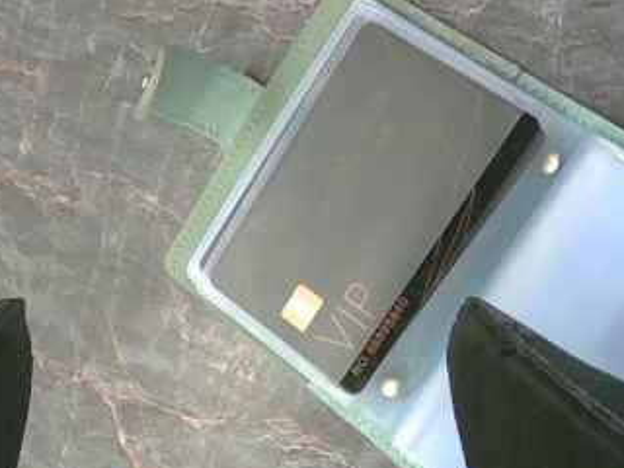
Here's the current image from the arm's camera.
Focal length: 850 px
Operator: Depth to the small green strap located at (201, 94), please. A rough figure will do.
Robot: Roughly 0.24 m from the viewpoint.
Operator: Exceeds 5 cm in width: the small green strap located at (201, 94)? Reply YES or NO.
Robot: NO
